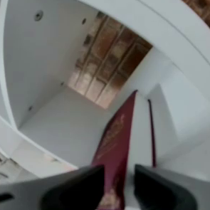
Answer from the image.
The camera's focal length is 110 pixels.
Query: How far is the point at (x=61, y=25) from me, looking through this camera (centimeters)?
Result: 15.7 centimeters
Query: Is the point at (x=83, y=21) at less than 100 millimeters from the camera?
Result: No
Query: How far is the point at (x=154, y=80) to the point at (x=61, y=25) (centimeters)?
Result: 25.6 centimeters
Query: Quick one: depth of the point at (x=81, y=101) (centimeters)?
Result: 35.9 centimeters
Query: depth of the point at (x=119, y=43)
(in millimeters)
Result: 333 millimeters
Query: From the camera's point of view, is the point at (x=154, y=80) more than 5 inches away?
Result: Yes
